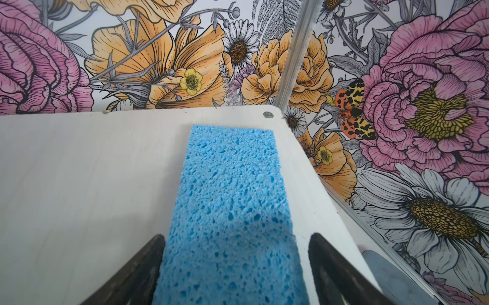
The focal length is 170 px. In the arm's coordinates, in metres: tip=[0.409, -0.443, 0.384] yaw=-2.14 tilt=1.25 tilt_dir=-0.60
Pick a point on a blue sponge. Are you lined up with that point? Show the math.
Blue sponge: at (231, 261)
Spot straight below the gripper: (236, 248)
Error right in the picture ≈ -0.003 m
Error up in the picture ≈ -0.007 m
Picture right, in the arm's axes = (cos(yaw), sin(yaw)) = (cos(-2.14), sin(-2.14)) = (-0.539, -0.842)
Picture up, in the arm's axes = (-sin(yaw), cos(yaw)) = (0.842, -0.539)
Move = error right · picture right + error up · picture up = -0.003 · (-0.539, -0.842) + (-0.007) · (0.842, -0.539) = (-0.004, 0.006) m
Goal = tip + move = (0.409, -0.443) + (-0.004, 0.006) = (0.405, -0.437) m
Length of the move = √((-0.004)² + 0.006²) = 0.007 m
Lined up (within 0.02 m)? 0.007 < 0.02, so yes
